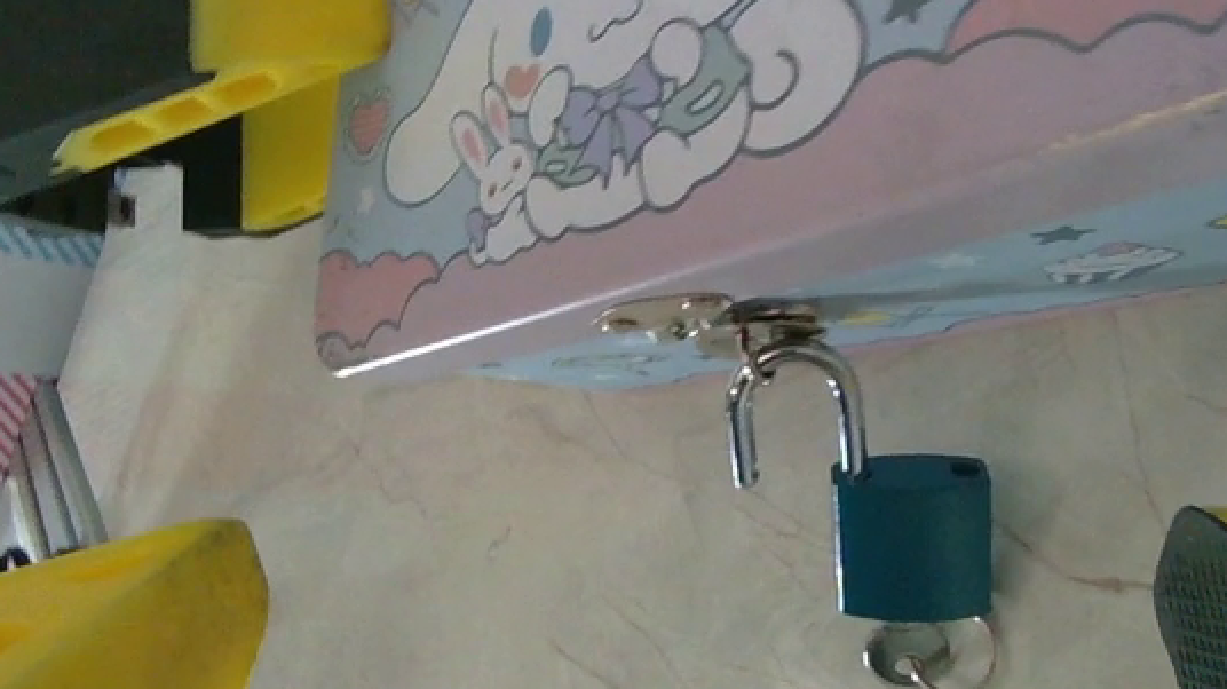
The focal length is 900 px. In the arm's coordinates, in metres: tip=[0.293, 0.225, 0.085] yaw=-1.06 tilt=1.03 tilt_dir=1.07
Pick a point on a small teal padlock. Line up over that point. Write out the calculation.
Small teal padlock: at (914, 516)
Spot straight below the gripper: (995, 557)
Error right in the picture ≈ -0.007 m
Error up in the picture ≈ 0.006 m
Picture right, in the arm's axes = (cos(yaw), sin(yaw)) = (cos(-1.06), sin(-1.06)) = (0.489, -0.872)
Picture up, in the arm's axes = (-sin(yaw), cos(yaw)) = (0.872, 0.489)
Move = error right * picture right + error up * picture up = -0.007 * (0.489, -0.872) + 0.006 * (0.872, 0.489) = (0.002, 0.009) m
New position = tip + move = (0.293, 0.225) + (0.002, 0.009) = (0.295, 0.234) m
Length of the move = sqrt(0.002^2 + 0.009^2) = 0.009 m
Lined up already (within 0.02 m)? 0.009 < 0.02, so yes
